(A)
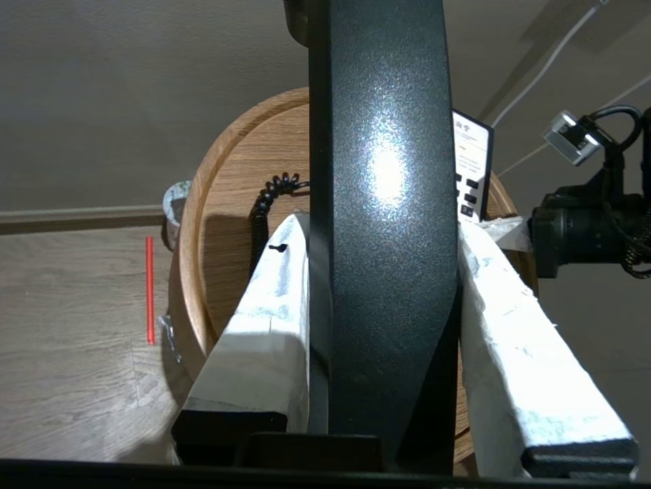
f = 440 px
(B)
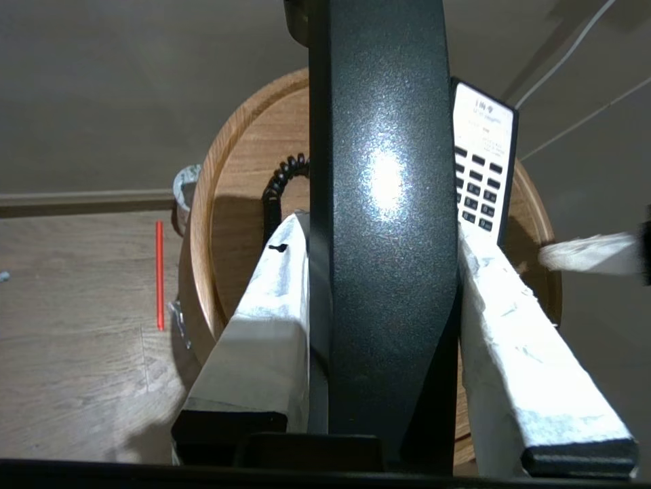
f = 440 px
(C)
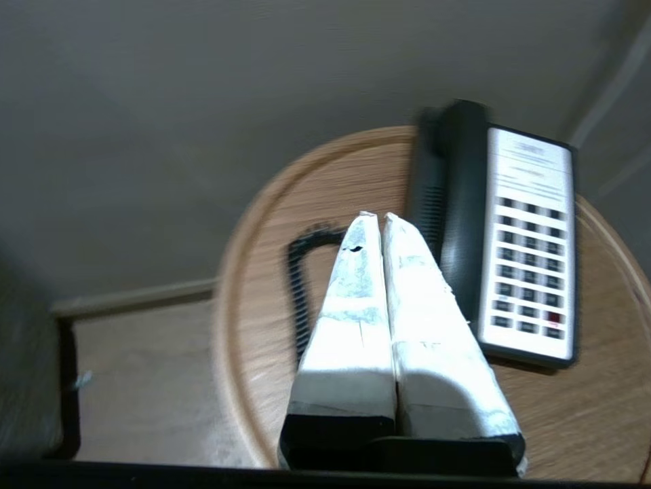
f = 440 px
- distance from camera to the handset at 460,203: 0.33 m
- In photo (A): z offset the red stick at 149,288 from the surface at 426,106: 0.82 m
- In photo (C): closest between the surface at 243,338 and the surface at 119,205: The surface at 243,338
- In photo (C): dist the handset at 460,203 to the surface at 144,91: 0.32 m
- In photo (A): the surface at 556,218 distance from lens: 0.36 m
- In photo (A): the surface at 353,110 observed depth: 0.10 m
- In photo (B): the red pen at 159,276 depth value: 0.92 m
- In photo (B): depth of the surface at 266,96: 0.42 m
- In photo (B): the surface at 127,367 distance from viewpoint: 0.82 m
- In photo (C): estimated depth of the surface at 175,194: 0.61 m
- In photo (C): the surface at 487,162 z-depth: 0.35 m
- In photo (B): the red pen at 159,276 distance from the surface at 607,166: 0.93 m
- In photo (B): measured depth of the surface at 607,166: 0.86 m
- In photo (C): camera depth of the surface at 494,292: 0.34 m
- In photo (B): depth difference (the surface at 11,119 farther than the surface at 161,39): 0.09 m
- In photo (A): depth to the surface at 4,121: 0.57 m
